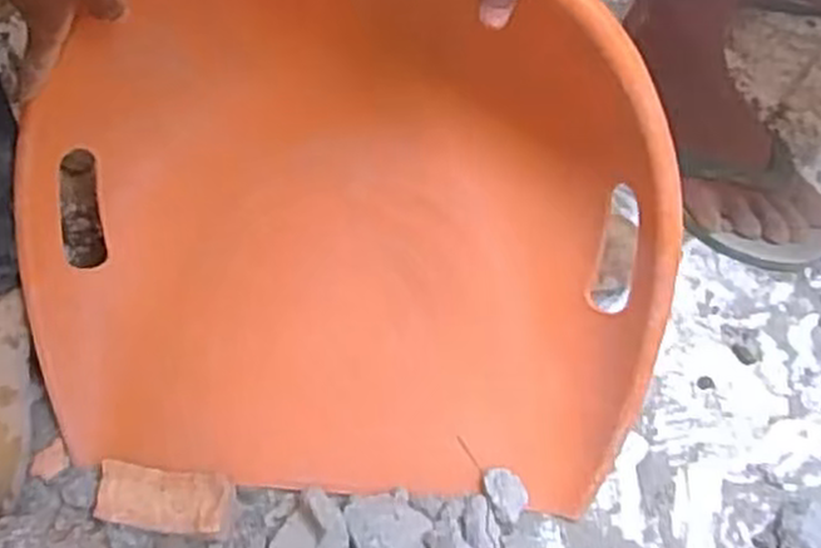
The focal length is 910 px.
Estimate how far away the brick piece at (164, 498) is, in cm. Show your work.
Edge pixels: (96, 490), (231, 510)
Real size ≈ 9.3 cm
Size in the image = √((231 − 96)² + (510 − 490)²) = 136 px
Distance from the camera = focal length × real size / size in the image = 910 × 9.3 / 136 = 62.2 cm
